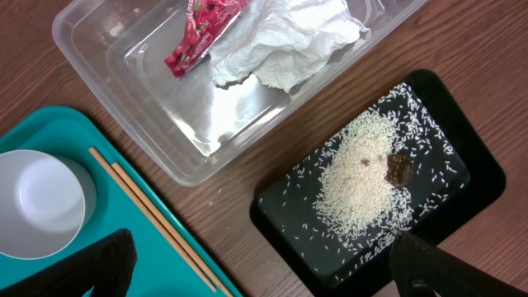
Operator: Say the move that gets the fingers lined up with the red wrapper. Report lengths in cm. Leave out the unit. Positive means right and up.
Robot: [-5.5, +8.3]
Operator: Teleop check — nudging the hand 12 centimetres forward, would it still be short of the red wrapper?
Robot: yes
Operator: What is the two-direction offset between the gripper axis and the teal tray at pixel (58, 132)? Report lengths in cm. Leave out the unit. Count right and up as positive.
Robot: [-25.0, -4.7]
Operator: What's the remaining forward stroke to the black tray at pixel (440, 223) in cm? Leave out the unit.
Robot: 20.6
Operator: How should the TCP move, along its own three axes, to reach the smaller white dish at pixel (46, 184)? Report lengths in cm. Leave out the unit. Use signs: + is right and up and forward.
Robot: [-26.3, -10.4, +20.1]
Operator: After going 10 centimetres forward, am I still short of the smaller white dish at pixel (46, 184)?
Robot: yes
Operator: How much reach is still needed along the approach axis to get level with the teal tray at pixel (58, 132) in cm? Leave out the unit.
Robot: 22.8
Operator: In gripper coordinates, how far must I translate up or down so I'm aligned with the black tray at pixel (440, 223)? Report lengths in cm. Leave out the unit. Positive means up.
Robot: -16.4
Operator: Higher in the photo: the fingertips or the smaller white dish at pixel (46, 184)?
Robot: the smaller white dish at pixel (46, 184)
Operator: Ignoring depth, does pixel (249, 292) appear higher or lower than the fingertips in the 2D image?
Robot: lower
